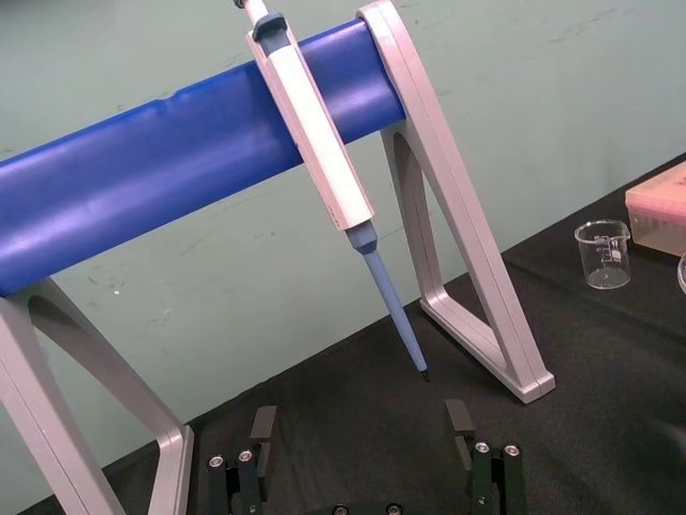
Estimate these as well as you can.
Prompt: Guess how far the point at column 534, row 116 is from the lens. (Unit: centimeters) Answer in JSON.
Response: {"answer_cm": 75.3}

Prompt: What's the depth to the point at column 236, row 86, in centimeters? Answer in JSON.
Response: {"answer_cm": 25.6}

Prompt: Estimate the true distance between the point at column 192, row 157 and the point at column 534, row 116. (Unit: centimeters) Answer in JSON.
Response: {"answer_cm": 68.4}

